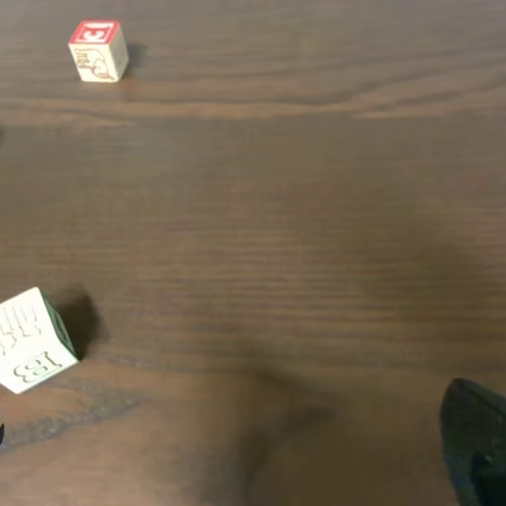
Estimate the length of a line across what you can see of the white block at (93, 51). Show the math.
Actual size ~ 3.9 cm
Endpoints: (70, 51), (127, 51)
Apparent size = 127 - 70 = 57 px
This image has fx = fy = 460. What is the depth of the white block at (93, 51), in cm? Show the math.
Depth = focal length * actual size / apparent size = 460 * 3.9 / 57 = 31.5 cm
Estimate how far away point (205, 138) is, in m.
0.290
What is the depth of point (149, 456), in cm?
18.8
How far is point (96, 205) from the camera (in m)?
0.267
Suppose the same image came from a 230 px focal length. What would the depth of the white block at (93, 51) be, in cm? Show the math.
Depth = focal length * actual size / apparent size = 230 * 3.9 / 57 = 15.7 cm
